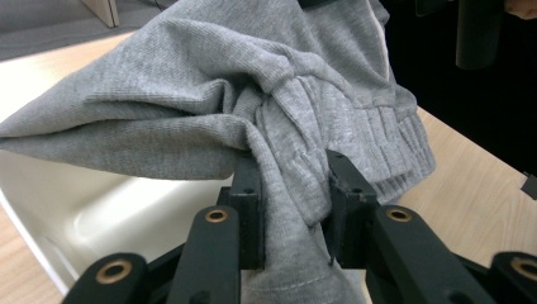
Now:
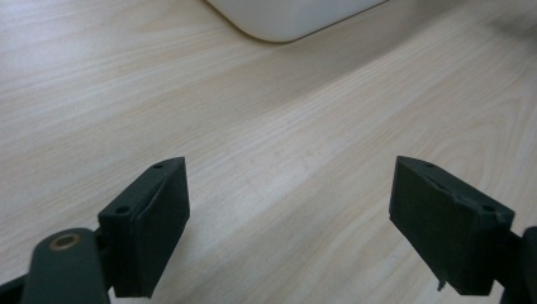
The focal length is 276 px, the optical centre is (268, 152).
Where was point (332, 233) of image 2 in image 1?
out of view
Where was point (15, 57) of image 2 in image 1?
out of view
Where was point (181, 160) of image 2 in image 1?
on the gripper
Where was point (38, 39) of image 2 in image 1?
out of view
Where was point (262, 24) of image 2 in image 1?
out of view
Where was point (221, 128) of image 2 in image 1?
out of view
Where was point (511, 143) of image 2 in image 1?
out of view
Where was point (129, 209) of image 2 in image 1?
on the gripper
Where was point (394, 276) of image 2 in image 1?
out of view
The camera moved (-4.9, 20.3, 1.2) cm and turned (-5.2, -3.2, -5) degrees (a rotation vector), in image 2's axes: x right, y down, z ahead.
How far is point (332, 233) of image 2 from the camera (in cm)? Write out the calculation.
Match in image 1: out of view, so can't triangulate
Depth ≈ 12.7 cm
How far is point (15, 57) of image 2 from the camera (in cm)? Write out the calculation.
Match in image 1: out of view, so can't triangulate
Depth ≈ 13.7 cm
